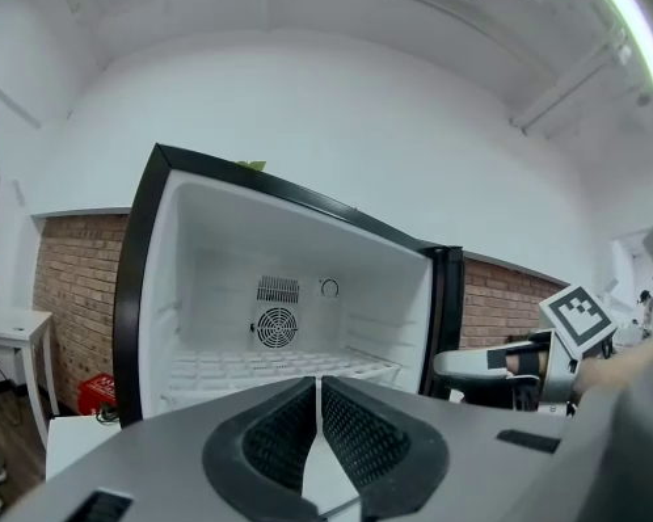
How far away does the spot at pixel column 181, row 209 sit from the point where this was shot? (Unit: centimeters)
roughly 15.2 cm
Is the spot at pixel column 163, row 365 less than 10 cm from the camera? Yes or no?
no
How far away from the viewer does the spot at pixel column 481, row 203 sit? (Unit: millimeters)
roughly 935 mm
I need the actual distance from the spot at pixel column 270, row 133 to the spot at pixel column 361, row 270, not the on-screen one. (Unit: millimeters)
roughly 814 mm
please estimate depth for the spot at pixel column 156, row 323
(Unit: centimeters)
roughly 12.5 cm
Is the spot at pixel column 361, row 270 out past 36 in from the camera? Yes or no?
no
